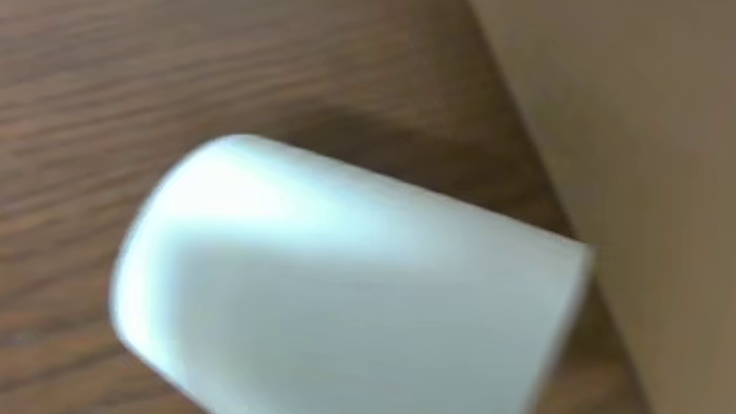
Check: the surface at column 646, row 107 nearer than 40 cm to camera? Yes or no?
yes
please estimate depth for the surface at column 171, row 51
approximately 20.9 cm
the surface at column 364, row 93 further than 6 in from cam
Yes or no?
yes
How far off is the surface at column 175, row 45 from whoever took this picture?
approximately 21.0 cm
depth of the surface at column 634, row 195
approximately 16.9 cm
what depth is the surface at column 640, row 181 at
approximately 16.6 cm
